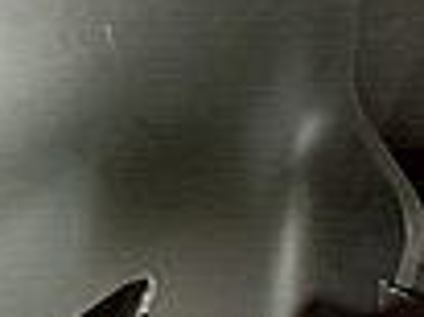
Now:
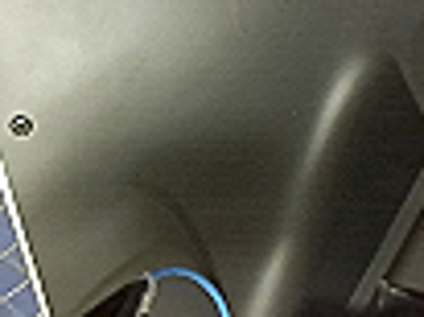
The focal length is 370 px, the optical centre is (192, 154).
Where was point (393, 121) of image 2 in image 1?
[358, 190]
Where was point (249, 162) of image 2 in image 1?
[221, 274]
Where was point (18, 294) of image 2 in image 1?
out of view
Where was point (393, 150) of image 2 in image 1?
[367, 224]
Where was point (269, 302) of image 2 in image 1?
out of view
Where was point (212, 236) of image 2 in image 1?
out of view
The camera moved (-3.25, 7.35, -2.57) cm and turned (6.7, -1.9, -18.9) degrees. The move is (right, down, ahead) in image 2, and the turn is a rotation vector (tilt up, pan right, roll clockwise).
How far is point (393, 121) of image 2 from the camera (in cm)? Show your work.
In image 1: (358, 190)
Lens distortion: small
Without the rotation = (358, 190) rotated by (-6.7, 1.9, 18.9) degrees = (349, 291)
Parallax in y = 291 - 121 = 170 px
Pixels from centre = 291 - 154 = 137 px
Depth = (focal length × move down - pixels from centre × move ahead) / parallax = (370 × 7.35 - 137 × (-2.57)) / 170 = (2719.5 - (-352.09)) / 170 = 3071.59 / 170 = 18.1 cm
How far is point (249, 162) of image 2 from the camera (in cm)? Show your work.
In image 1: (221, 274)
Lens distortion: small
Without the rotation = (221, 274) rotated by (-6.7, 1.9, 18.9) degrees = (185, 329)
Parallax in y = 329 - 162 = 167 px
Pixels from centre = 329 - 154 = 175 px
Depth = (focal length × move down - pixels from centre × move ahead) / parallax = (370 × 7.35 - 175 × (-2.57)) / 167 = (2719.5 - (-449.75)) / 167 = 3169.25 / 167 = 19.0 cm
